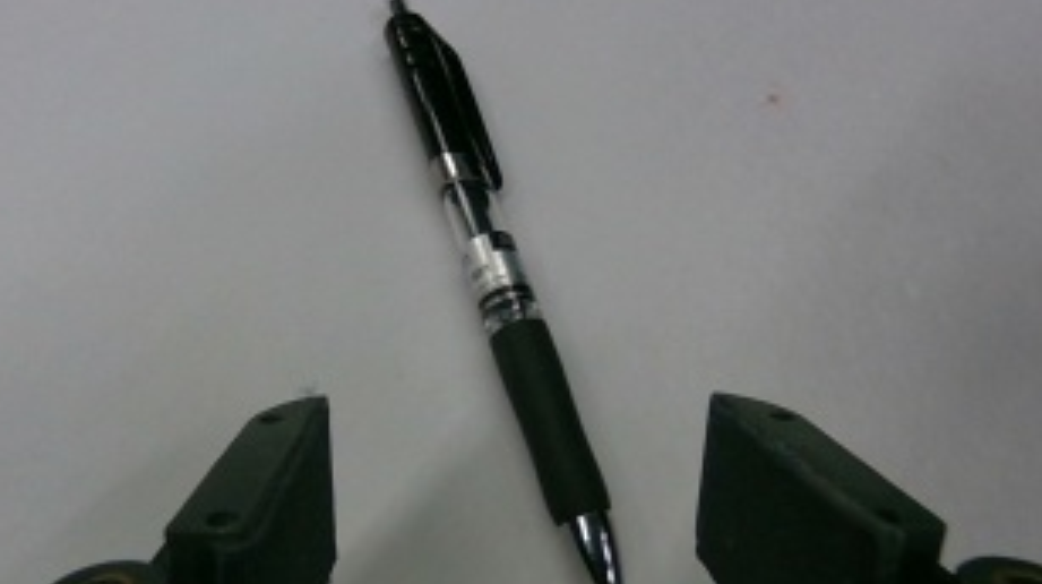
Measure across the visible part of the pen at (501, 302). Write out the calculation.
Real size: about 1.1 cm
Edges: (480, 309), (532, 292)
Size in pixels = sqrt((532 - 480)^2 + (309 - 292)^2) = 55 px
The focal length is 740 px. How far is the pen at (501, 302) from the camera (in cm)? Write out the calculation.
Distance from the camera = focal length * real size / size in pixels = 740 * 1.1 / 55 = 14.8 cm
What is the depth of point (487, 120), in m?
0.178
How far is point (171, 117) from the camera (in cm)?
17.1
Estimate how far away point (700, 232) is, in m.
0.170
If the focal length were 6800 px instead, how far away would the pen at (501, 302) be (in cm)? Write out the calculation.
Distance from the camera = focal length * real size / size in pixels = 6800 * 1.1 / 55 = 136.0 cm
